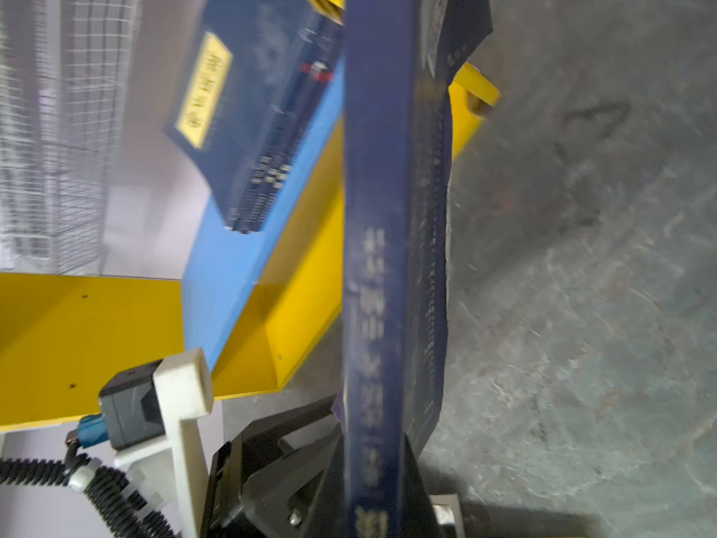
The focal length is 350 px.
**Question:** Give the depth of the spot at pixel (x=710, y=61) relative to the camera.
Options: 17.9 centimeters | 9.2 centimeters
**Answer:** 17.9 centimeters

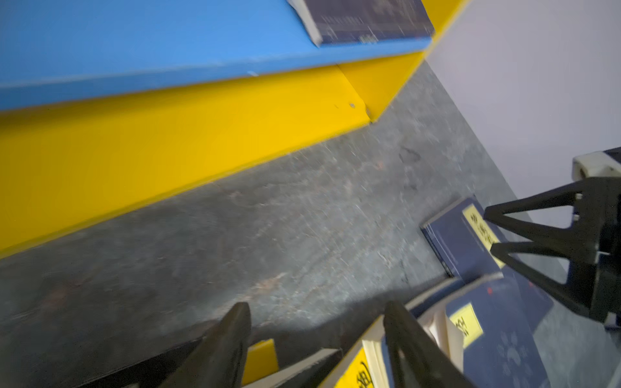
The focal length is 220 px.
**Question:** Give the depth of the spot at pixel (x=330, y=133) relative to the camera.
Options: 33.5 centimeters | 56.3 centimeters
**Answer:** 33.5 centimeters

